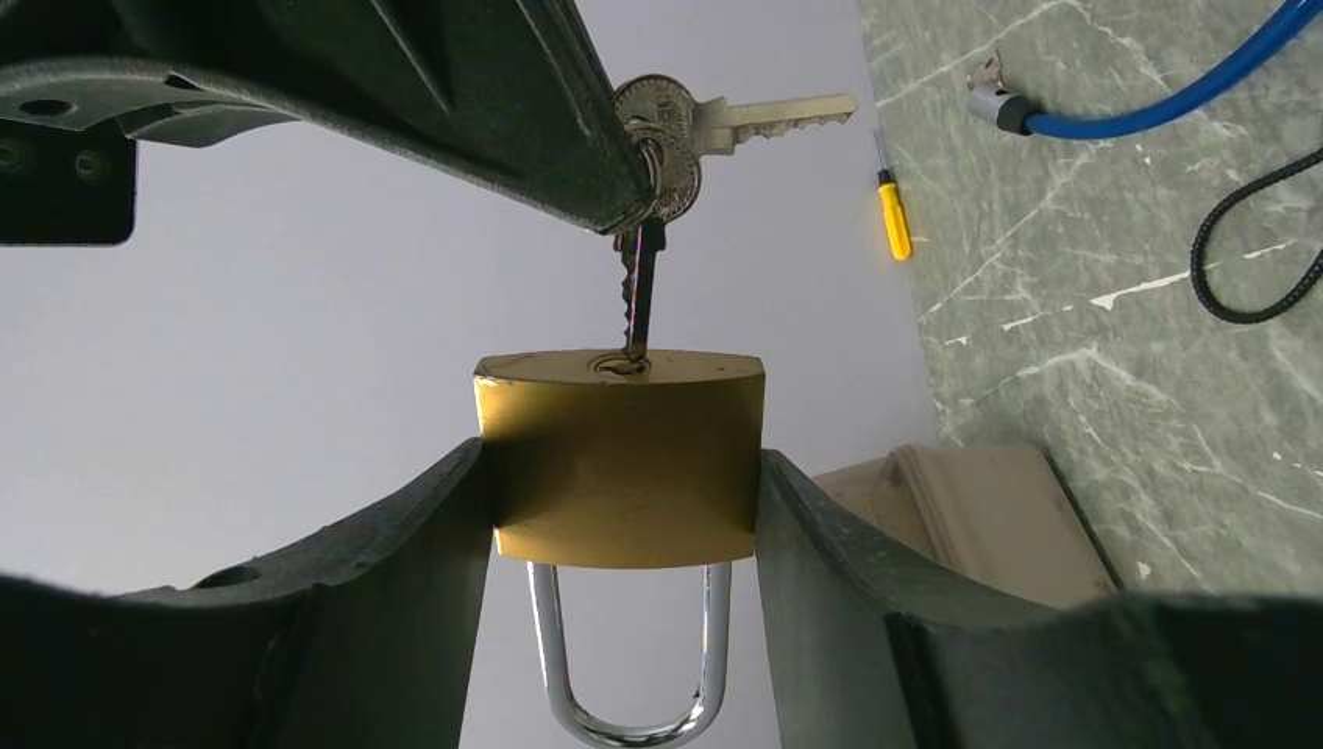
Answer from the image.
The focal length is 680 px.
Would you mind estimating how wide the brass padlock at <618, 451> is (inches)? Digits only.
2.1
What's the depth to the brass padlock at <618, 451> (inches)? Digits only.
5.0
